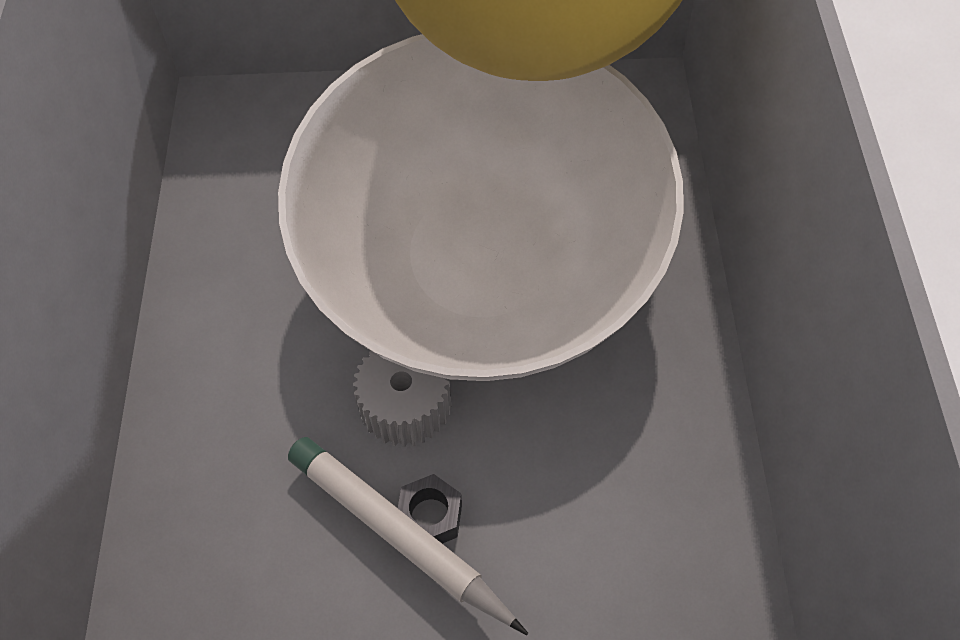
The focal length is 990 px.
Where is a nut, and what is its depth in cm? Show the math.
Pixel: (438, 493)
Edges: (408, 484), (458, 524)
Size in the image = sqrt((458 - 408)**2 + (524 - 484)**2) = 64 px
Physical size ~ 2.7 cm
Distance = focal length * physical size / size in the image = 990 * 2.7 / 64 = 41.8 cm
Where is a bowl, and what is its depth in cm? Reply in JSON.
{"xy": [478, 211], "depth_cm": 48.1}
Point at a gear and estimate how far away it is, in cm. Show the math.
Pixel: (400, 401)
Edges: (354, 388), (446, 422)
Size in the image = sqrt((446 - 354)**2 + (422 - 388)**2) = 98 px
Physical size ~ 4.5 cm
Distance = focal length * physical size / size in the image = 990 * 4.5 / 98 = 45.5 cm
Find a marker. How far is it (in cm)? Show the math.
Pixel: (399, 530)
Edges: (292, 445), (527, 633)
Size in the image = sqrt((527 - 292)**2 + (633 - 445)**2) = 301 px
Physical size ~ 12.6 cm
Distance = focal length * physical size / size in the image = 990 * 12.6 / 301 = 41.4 cm
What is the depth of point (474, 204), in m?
0.482
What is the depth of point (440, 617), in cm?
40.3
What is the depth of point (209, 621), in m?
0.404
